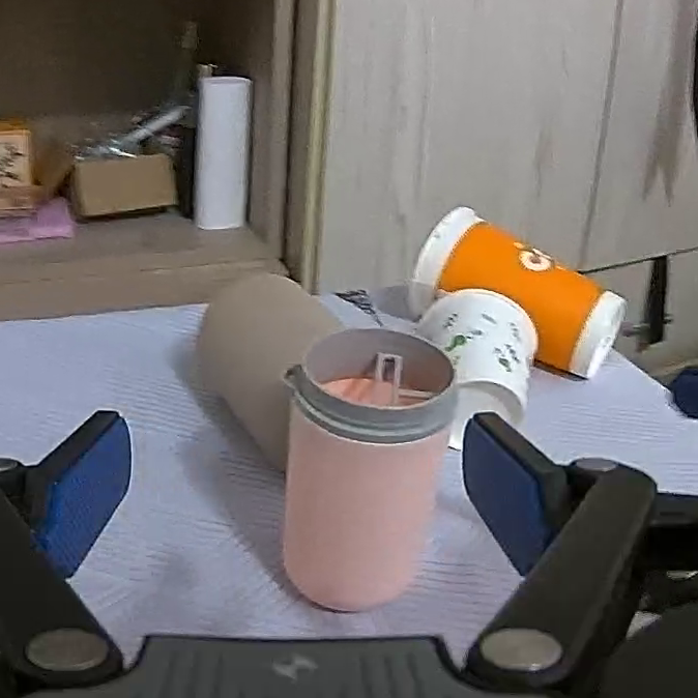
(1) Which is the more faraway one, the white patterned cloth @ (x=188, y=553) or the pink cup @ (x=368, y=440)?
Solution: white patterned cloth
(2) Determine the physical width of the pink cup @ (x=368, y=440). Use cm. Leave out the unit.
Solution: 5.8
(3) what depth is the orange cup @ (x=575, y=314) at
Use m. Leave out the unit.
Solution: 0.477
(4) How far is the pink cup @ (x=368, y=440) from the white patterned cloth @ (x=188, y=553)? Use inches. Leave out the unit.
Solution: 5.0
